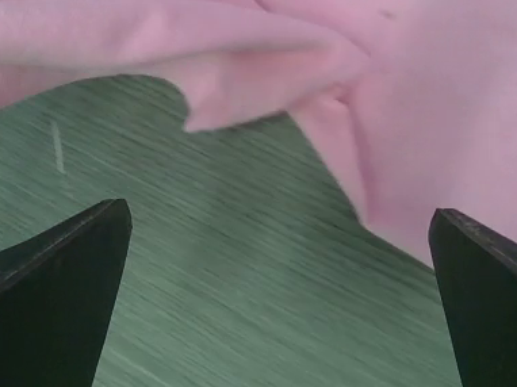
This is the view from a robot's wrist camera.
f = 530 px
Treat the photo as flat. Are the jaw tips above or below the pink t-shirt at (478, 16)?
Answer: Below.
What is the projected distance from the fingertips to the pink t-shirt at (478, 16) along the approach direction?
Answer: 8.2 cm.
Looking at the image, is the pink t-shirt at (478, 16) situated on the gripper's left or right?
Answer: Right.
